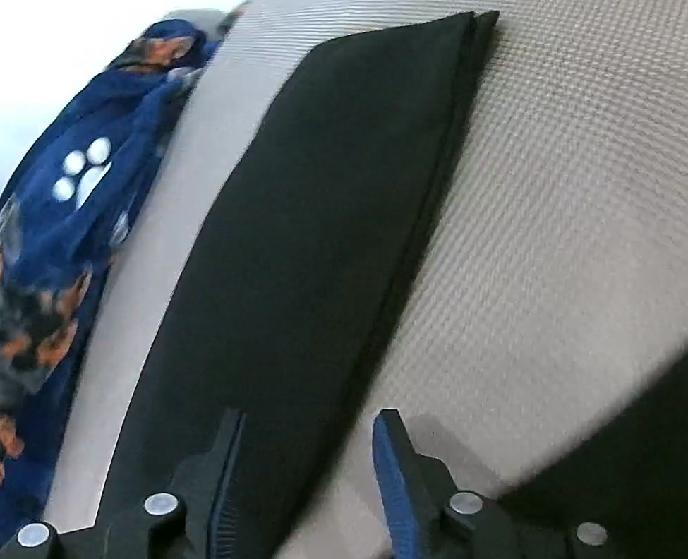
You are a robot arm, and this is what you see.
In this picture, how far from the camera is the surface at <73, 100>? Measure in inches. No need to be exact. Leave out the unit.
15
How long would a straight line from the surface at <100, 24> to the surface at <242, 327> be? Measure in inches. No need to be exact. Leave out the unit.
17
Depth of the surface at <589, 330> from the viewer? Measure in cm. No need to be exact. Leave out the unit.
10
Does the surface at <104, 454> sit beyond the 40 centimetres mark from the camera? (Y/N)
N
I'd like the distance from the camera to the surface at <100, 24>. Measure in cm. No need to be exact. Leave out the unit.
38
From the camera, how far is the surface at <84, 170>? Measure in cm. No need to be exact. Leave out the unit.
37
